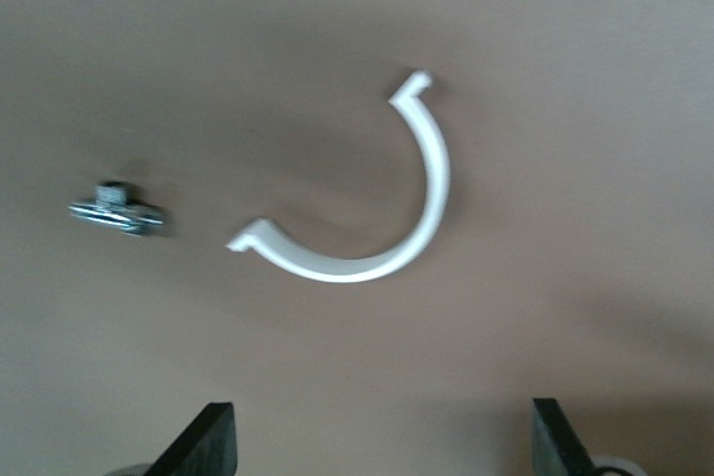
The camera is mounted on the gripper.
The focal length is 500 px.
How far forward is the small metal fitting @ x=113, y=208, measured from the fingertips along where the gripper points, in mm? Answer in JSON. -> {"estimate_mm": 228}
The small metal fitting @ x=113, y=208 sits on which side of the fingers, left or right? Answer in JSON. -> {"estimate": "left"}
